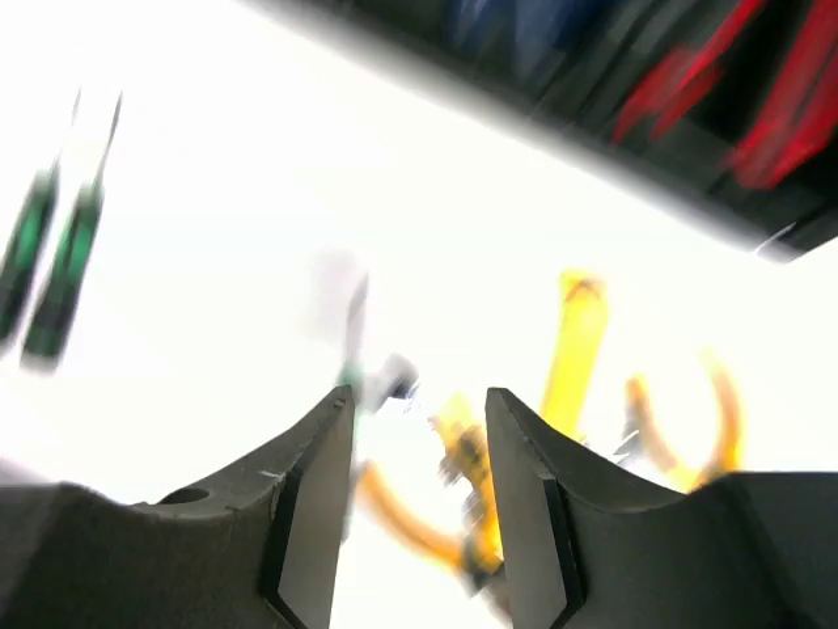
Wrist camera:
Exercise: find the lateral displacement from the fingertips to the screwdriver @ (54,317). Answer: left: 191 millimeters
